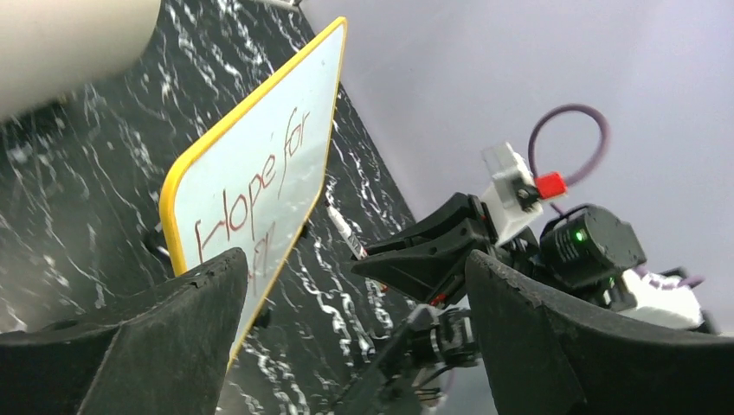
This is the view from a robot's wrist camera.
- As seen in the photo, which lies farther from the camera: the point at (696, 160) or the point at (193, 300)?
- I'd go with the point at (696, 160).
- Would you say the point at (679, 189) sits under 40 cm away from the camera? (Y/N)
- N
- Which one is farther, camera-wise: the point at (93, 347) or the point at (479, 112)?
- I'd go with the point at (479, 112).
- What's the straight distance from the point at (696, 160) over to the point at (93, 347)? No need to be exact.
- They're about 81 cm apart.
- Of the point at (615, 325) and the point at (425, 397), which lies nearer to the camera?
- The point at (615, 325) is closest.
